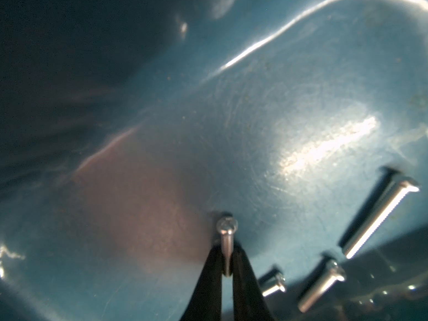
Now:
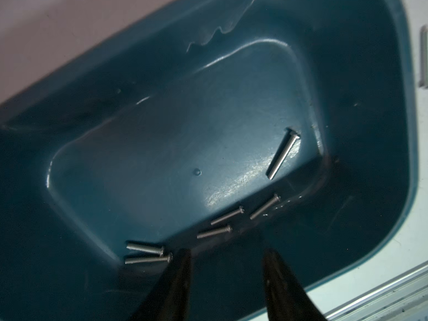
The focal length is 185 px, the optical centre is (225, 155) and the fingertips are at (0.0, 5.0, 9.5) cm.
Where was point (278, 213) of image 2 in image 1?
[366, 313]
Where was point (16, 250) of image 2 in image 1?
out of view
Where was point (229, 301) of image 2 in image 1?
out of view
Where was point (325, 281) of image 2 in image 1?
out of view
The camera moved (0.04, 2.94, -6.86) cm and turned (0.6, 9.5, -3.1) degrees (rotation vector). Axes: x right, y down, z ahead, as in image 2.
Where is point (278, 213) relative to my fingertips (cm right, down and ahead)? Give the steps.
Match in image 1: (366, 313)
Lens distortion: small
Without the rotation = (366, 313) rotated by (-0.6, -9.5, 3.1) degrees = (316, 307)
Shift in y = 307 − 213 = 94 px
Pixels from centre = 307 − 155 = 152 px
Depth = (focal length × move down − pixels from centre × move ahead) ÷ shift = (185 × 2.94 − 152 × (-6.86)) ÷ 94 = (543.9 − (-1042.72)) ÷ 94 = 1586.62 ÷ 94 = 16.9 cm
Right of the camera ≈ 4.8 cm
Down from the camera ≈ 4.9 cm
From the fingertips = (right, down, depth) − fingertips = (4.8, 4.9, 16.9) − (0.0, 5.0, 9.5) = (4.8, -0.1, 7.4) cm
Between the fingers? no
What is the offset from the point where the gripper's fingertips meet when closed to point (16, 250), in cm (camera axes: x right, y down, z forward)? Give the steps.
Match in image 1: out of view, so can't triangulate
Depth ≈ 12.3 cm
Right of the camera ≈ -14.0 cm
Down from the camera ≈ 6.0 cm
From the fingertips = (right, down, depth) − fingertips = (-14.0, 6.0, 12.3) − (0.0, 5.0, 9.5) = (-14.0, 1.0, 2.8) cm
Between the fingers? no
